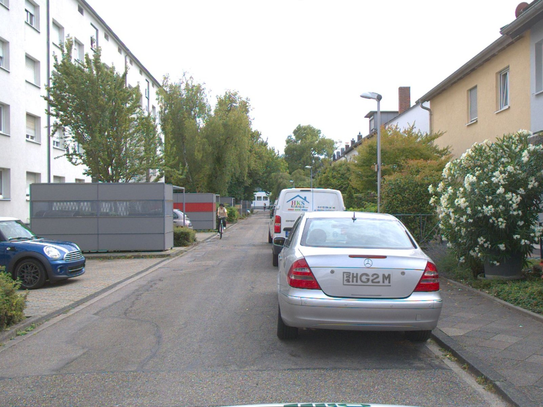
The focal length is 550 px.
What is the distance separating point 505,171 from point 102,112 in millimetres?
17301

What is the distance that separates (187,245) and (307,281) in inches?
685

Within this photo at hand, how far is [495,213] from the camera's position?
8913 mm

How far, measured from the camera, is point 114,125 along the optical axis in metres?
23.5

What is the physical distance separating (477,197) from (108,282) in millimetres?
7656

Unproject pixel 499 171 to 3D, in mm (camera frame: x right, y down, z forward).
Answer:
(3849, -524, 9092)

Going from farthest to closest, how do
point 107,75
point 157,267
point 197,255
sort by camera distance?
point 107,75 > point 197,255 > point 157,267

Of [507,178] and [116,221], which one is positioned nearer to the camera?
[507,178]

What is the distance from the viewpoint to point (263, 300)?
898 cm

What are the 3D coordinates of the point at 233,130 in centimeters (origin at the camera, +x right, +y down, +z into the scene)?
(-331, -610, 4805)

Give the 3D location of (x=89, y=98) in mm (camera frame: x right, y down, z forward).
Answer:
(-7456, -4117, 22796)

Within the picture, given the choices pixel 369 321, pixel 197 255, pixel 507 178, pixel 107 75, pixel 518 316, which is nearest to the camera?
pixel 369 321

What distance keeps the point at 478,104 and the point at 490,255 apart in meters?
10.9

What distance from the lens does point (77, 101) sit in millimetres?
23440

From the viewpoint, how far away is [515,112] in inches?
620

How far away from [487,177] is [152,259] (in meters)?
11.1

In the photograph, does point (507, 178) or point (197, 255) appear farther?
point (197, 255)

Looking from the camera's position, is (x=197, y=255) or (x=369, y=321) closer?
(x=369, y=321)

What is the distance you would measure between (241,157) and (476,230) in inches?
1698

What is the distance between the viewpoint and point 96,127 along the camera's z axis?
22.5 meters

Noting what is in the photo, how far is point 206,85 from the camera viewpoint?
163 ft

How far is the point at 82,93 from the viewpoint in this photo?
22266mm

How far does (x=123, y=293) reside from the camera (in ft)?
33.6
